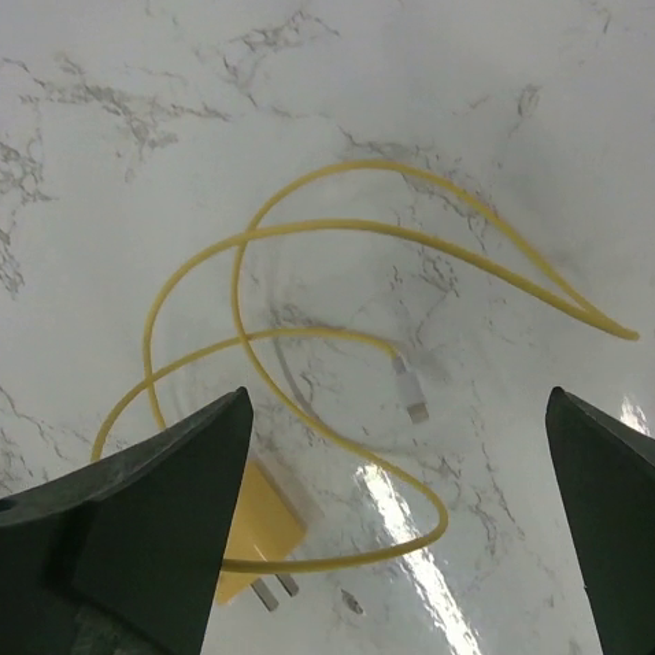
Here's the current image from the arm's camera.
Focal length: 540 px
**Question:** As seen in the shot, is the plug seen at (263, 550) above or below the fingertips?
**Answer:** below

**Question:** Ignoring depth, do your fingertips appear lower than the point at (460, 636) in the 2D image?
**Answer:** no

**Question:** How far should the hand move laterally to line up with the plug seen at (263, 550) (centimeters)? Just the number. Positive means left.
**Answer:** +5.3

